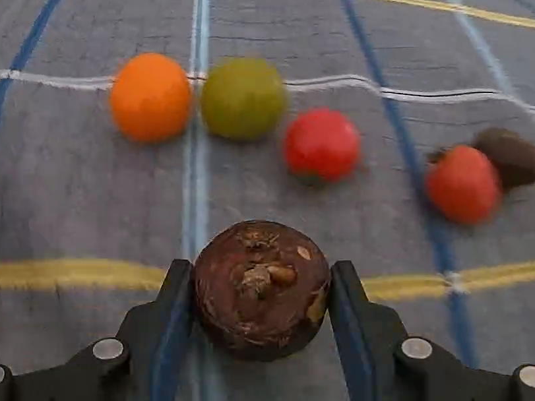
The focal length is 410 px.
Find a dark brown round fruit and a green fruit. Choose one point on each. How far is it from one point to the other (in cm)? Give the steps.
Dark brown round fruit: at (263, 291), depth ≈ 9.9 cm
Green fruit: at (243, 98), depth ≈ 16.2 cm
Difference in the image plane ≈ 6.0 cm
Depth difference = 16.2 - 9.9 = 6.3 cm
Total distance = √(difference in the image plane² + depth difference²) = √(6.0² + 6.3²) = 8.7 cm
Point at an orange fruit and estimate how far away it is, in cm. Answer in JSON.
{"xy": [151, 97], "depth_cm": 15.8}
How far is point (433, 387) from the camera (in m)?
0.061
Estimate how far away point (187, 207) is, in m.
0.159
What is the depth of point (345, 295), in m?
0.097
